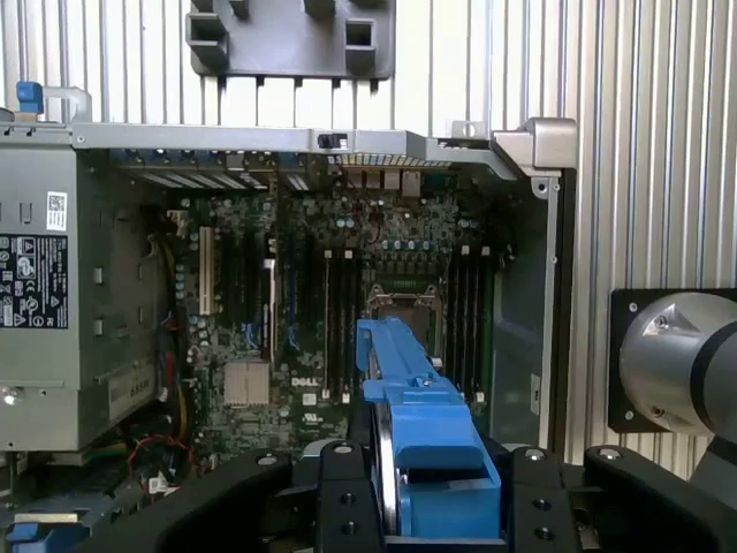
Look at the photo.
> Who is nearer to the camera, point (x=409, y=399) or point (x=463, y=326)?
Should be point (x=409, y=399).
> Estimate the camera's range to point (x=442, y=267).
I'd estimate 0.466 m.
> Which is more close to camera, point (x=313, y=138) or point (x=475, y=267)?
That's point (x=313, y=138).
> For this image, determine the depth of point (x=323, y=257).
Around 0.460 m.
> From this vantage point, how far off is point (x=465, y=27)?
0.481 m, roughly.
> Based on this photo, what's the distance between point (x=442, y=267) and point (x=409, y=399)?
About 0.346 m apart.
